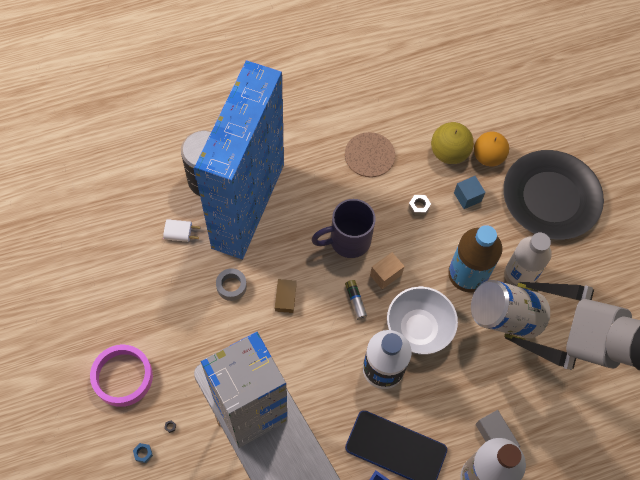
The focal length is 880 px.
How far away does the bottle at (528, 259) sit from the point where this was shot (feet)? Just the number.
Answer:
4.6
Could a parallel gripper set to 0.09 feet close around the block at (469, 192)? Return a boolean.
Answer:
false
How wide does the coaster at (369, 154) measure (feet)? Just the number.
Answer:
0.3
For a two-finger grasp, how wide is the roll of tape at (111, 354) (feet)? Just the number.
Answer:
0.3
